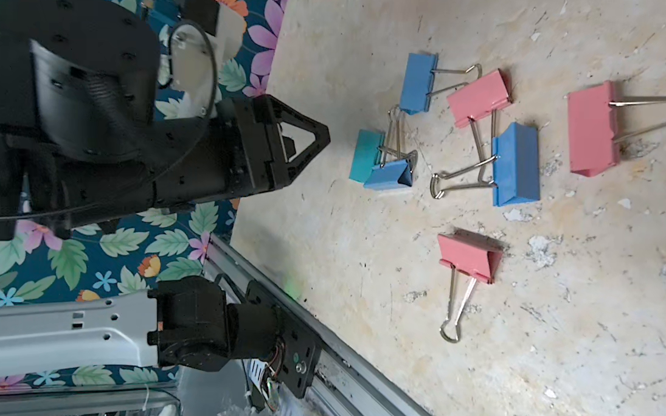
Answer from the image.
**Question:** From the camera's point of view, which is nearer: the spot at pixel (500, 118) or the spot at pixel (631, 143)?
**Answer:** the spot at pixel (631, 143)

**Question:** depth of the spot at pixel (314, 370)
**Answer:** 45.0 centimetres

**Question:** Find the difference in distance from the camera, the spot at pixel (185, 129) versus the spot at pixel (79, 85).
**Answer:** 8.0 centimetres

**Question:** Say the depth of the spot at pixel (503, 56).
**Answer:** 32.6 centimetres

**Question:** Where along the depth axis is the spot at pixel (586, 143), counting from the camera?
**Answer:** 24.2 centimetres

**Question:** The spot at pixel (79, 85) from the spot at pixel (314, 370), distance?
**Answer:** 34.8 centimetres

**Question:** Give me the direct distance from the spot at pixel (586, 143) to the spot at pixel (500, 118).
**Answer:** 8.3 centimetres

